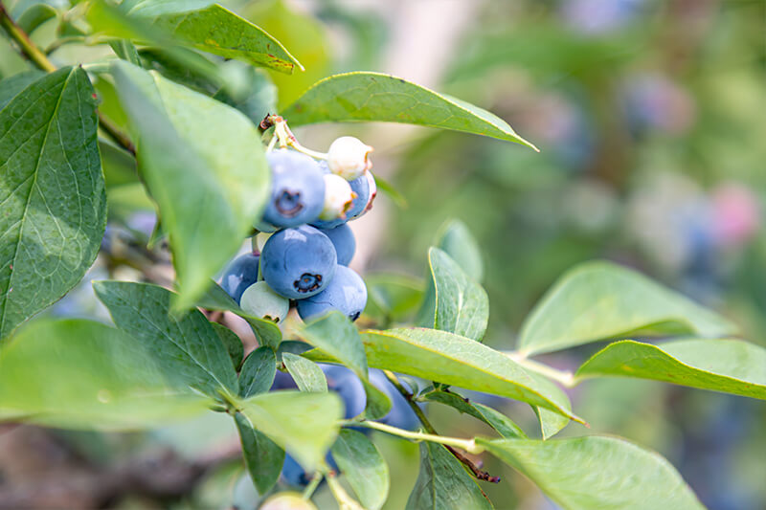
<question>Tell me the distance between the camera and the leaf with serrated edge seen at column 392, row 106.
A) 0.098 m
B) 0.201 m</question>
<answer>B) 0.201 m</answer>
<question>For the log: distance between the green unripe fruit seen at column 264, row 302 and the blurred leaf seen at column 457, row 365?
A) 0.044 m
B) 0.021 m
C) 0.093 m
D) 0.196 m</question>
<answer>A) 0.044 m</answer>
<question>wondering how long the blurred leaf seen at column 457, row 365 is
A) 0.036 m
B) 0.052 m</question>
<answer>B) 0.052 m</answer>
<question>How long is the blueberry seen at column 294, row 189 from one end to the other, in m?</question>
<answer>0.014 m</answer>
